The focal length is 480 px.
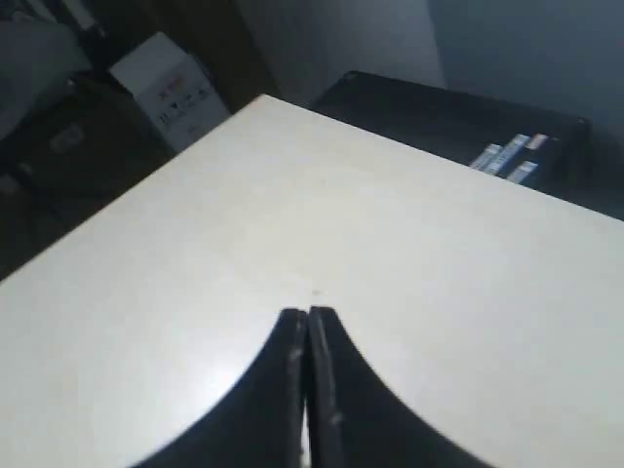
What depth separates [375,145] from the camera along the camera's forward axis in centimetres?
57.0

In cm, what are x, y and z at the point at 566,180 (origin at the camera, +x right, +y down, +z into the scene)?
(37.5, -4.8, 71.0)

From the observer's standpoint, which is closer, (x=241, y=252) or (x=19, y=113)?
(x=241, y=252)

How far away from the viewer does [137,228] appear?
0.63 meters

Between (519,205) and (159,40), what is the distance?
59.92 inches

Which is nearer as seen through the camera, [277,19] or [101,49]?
[277,19]

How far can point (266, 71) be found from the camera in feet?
5.77

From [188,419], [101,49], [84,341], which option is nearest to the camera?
[188,419]

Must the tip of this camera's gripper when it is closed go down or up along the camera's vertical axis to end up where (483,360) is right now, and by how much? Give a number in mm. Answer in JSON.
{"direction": "down", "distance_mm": 70}

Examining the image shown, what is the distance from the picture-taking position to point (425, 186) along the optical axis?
19.15 inches

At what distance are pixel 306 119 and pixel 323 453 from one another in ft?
2.09

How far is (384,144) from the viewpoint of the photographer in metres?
0.56

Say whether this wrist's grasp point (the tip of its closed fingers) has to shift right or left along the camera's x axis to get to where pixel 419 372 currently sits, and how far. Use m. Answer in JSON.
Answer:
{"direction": "right", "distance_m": 0.079}

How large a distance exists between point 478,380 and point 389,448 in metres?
0.30

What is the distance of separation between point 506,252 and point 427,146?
1.438 ft

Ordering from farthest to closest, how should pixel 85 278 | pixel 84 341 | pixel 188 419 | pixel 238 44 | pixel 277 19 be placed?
1. pixel 238 44
2. pixel 277 19
3. pixel 85 278
4. pixel 84 341
5. pixel 188 419

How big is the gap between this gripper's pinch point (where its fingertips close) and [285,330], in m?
0.02

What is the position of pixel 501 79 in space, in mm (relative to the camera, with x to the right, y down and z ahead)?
(310, -218, 787)

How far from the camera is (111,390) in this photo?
44.4 centimetres

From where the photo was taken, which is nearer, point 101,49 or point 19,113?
point 19,113

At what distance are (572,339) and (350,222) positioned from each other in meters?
0.23

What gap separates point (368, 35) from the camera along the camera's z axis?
40.66 inches

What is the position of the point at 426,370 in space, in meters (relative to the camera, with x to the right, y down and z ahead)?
(0.083, 0.113, 0.347)

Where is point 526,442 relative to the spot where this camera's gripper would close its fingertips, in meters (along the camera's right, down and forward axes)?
(0.131, 0.106, 0.172)

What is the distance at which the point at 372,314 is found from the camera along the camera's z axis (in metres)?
0.40

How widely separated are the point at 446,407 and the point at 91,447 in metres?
0.29

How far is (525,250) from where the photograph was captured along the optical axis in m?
0.39
